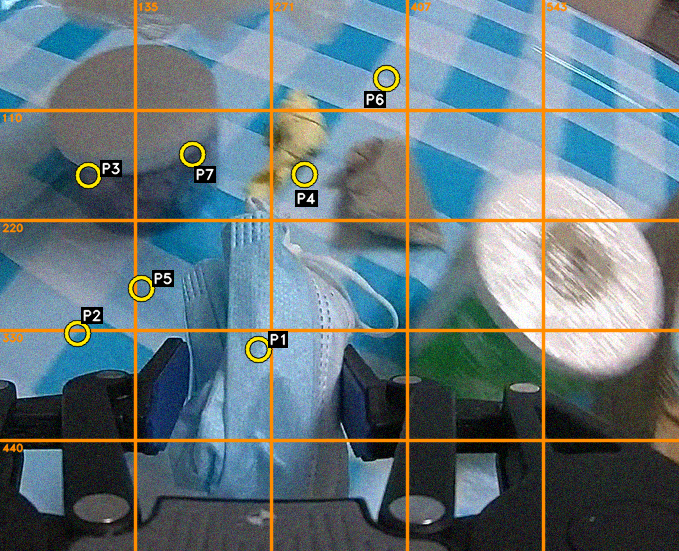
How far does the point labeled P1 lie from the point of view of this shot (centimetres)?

Its depth is about 13.1 cm.

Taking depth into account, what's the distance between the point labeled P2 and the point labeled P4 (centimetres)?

They're about 17.2 cm apart.

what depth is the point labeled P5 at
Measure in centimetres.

Maybe 28.1 cm.

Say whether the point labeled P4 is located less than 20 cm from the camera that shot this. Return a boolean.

False

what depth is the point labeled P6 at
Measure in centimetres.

Depth: 40.7 cm.

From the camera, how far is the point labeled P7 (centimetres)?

Close to 26.8 cm.

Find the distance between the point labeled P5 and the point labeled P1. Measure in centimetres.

That's roughly 17.4 cm.

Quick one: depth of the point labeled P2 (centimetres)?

The depth is 26.0 cm.

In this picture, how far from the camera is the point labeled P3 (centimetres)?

About 25.4 cm from the camera.

